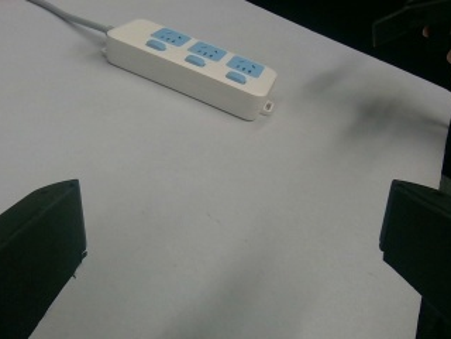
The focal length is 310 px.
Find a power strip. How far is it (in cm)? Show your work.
Location: (195, 67)
Edge pixels: (108, 31), (267, 97)
Size in pixels = sqrt((267 - 108)^2 + (97 - 31)^2) = 172 px
Actual size ≈ 16.6 cm
Depth = focal length * actual size / size in pixels = 310 * 16.6 / 172 = 29.9 cm
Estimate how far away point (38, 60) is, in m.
0.286
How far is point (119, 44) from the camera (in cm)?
29.0
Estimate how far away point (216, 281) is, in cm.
17.1
